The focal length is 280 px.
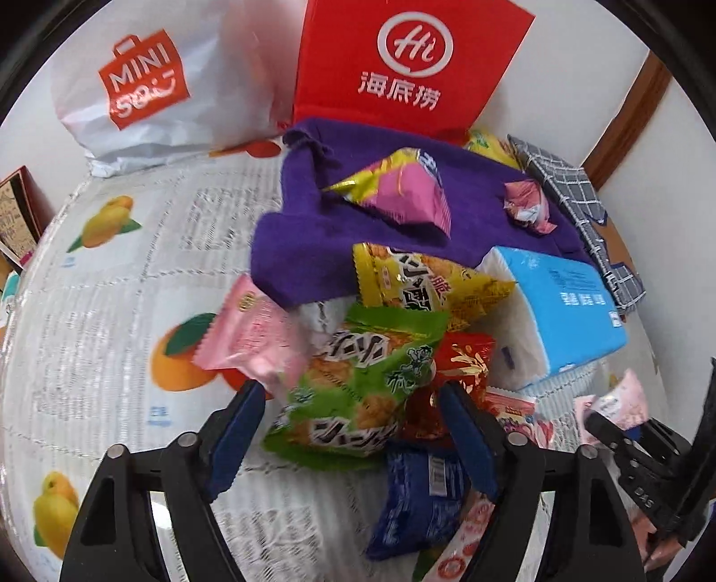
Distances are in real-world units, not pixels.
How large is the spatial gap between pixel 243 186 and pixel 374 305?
0.167 metres

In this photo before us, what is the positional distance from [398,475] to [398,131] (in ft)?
1.088

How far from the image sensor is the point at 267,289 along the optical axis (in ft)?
0.495

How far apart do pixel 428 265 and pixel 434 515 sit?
12.5cm

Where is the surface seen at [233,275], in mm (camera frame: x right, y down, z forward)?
(-77, -23, 165)

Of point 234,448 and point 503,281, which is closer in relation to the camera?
point 234,448

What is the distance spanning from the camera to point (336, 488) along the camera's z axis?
11.5cm

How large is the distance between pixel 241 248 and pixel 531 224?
0.300m

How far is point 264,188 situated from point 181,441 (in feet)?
0.697

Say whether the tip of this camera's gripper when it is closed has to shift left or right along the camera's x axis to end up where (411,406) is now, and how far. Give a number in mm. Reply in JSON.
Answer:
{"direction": "right", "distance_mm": 28}

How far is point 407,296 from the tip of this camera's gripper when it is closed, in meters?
0.052

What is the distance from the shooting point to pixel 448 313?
10.2 cm

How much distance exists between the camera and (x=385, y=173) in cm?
17.2

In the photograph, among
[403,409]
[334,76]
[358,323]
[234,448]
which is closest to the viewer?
[234,448]

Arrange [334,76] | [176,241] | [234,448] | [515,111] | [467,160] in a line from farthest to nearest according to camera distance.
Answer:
[515,111] → [467,160] → [334,76] → [176,241] → [234,448]

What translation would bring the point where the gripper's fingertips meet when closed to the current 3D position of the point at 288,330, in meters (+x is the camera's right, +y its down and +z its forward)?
(-0.031, -0.025, 0.002)

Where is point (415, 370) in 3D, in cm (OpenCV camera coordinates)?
(2.3, 2.2, 9.8)

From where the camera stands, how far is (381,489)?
0.119 metres

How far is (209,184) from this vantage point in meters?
0.206

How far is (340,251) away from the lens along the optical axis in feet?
0.476

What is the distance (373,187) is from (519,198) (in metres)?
0.206

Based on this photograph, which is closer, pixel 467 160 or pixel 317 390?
pixel 317 390

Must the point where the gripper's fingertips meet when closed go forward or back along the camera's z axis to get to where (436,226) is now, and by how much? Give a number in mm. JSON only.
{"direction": "forward", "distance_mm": 23}

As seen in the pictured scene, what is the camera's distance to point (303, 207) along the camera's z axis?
0.159 metres

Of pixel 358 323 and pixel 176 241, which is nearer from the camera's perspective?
pixel 358 323

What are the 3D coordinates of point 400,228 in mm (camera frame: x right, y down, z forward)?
(38, -66, 211)

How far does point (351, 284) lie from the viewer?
16.4cm
